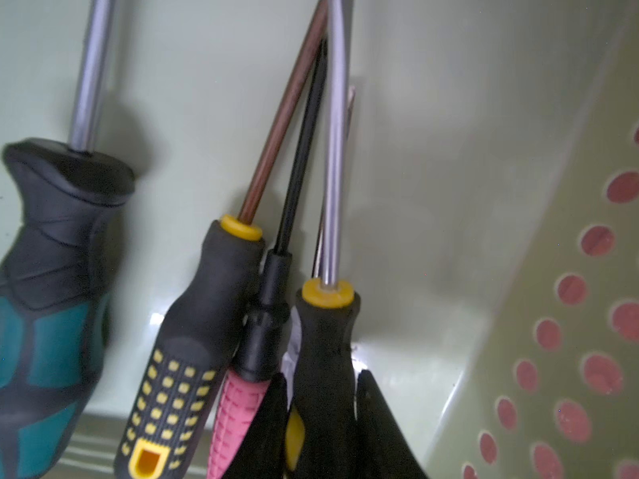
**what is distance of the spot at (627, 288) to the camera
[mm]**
67 millimeters.

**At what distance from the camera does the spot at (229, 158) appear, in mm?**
Approximately 91 millimeters.

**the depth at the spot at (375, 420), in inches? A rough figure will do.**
3 inches.

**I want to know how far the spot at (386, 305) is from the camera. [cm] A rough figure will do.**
About 10 centimeters.

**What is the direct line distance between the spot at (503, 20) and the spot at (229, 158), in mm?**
That's roughly 95 millimeters.

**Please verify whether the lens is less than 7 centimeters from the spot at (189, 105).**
no

